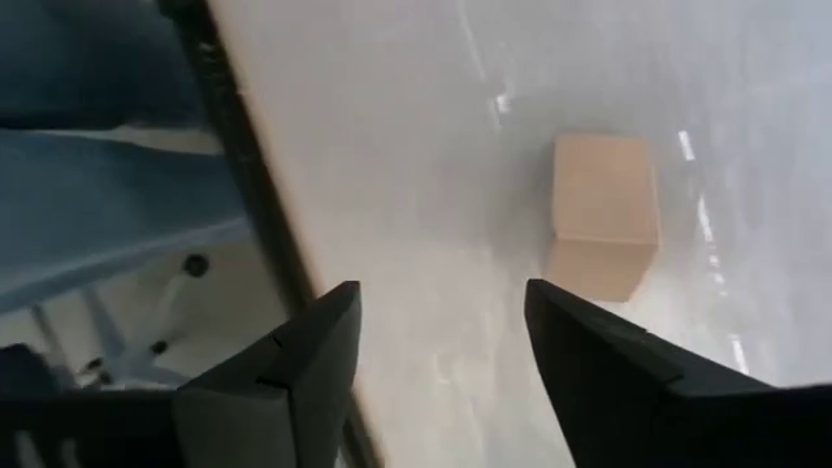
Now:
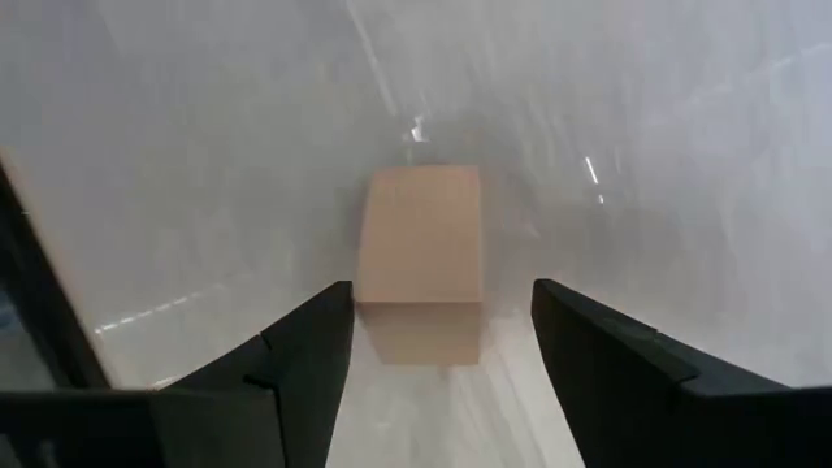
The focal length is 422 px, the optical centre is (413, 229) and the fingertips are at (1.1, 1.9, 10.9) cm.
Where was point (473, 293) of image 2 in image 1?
[646, 236]
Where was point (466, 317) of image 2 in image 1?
[632, 257]
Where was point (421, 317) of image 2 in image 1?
[596, 256]
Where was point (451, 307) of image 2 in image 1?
[626, 248]
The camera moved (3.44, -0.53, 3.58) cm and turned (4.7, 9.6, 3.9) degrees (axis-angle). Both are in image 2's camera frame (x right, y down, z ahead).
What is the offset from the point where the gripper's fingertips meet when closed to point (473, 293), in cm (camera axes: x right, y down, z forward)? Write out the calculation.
Same point in image 1: (646, 236)
Lens distortion: small
Corrected for the turn = (646, 236) rotated by (-4.7, -9.6, -3.9) degrees = (562, 257)
Shift in x = 562 - 473 = 89 px
Pixels from centre = 562 - 413 = 149 px
Depth = (focal length * move right - pixels from centre * move ahead) / shift = (422 * 3.44 - 149 * 3.58) / 89 = (1451.68 - 533.42) / 89 = 918.26 / 89 = 10.3 cm
Right of the camera = (x - centre x) * depth / focal length = (473 - 413) * 10.3 / 422 = 1.5 cm
Down from the camera = (y - centre y) * depth / focal length = (293 - 229) * 10.3 / 422 = 1.6 cm
From the fingertips = (right, down, depth) - fingertips = (1.5, 1.6, 10.3) - (1.1, 1.9, 10.9) = (0.4, -0.3, -0.6) cm
Between the fingers? yes
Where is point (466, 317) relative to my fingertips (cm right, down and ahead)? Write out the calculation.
Same point in image 1: (632, 257)
Lens distortion: small
Corrected for the turn = (632, 257) rotated by (-4.7, -9.6, -3.9) degrees = (552, 277)
Shift in x = 552 - 466 = 86 px
Pixels from centre = 552 - 413 = 139 px
Depth = (focal length * move right - pixels from centre * move ahead) / shift = (422 * 3.44 - 139 * 3.58) / 86 = (1451.68 - 497.62) / 86 = 954.06 / 86 = 11.1 cm
Right of the camera = (x - centre x) * depth / focal length = (466 - 413) * 11.1 / 422 = 1.4 cm
Down from the camera = (y - centre y) * depth / focal length = (317 - 229) * 11.1 / 422 = 2.3 cm
From the fingertips = (right, down, depth) - fingertips = (1.4, 2.3, 11.1) - (1.1, 1.9, 10.9) = (0.3, 0.4, 0.2) cm
Between the fingers? yes
